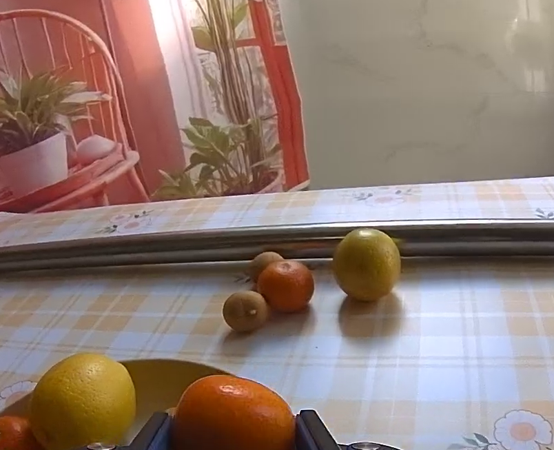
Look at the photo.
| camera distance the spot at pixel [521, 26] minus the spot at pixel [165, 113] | 7.1 inches |
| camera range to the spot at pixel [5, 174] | 31.6 inches |
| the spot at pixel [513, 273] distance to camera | 13.3 inches |
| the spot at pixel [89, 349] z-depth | 13.4 inches |
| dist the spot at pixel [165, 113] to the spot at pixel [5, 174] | 14.1 inches |
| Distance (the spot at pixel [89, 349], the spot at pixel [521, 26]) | 52.9 inches |
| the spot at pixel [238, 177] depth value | 47.2 inches |
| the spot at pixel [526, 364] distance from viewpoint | 10.1 inches |
